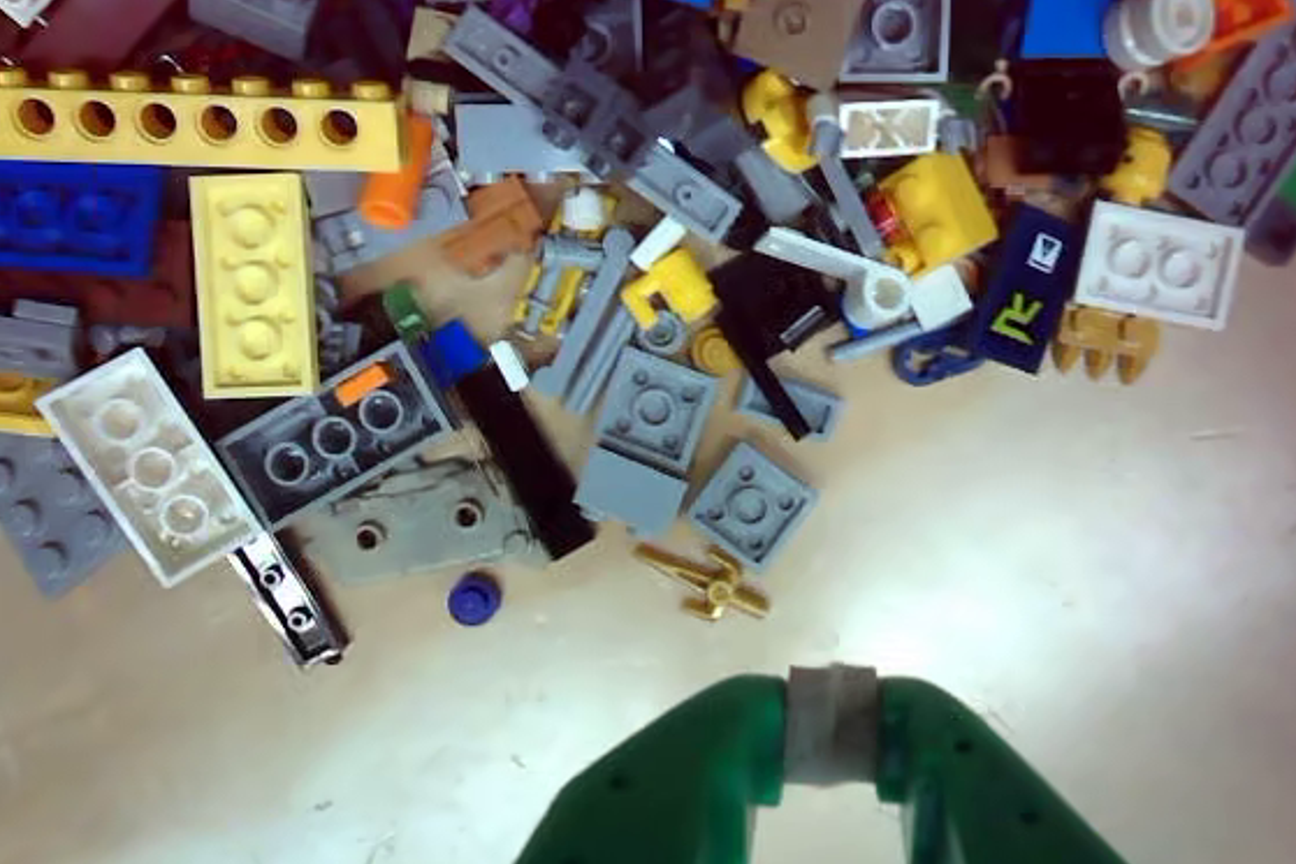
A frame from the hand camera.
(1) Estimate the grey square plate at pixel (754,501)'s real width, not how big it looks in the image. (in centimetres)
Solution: ~1.7 cm.
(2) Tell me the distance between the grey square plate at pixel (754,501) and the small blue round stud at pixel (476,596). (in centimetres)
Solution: ~5.0 cm.
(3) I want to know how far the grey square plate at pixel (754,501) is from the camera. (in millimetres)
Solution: ~140 mm.
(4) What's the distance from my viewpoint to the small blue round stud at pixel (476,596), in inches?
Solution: ~5.3 in.
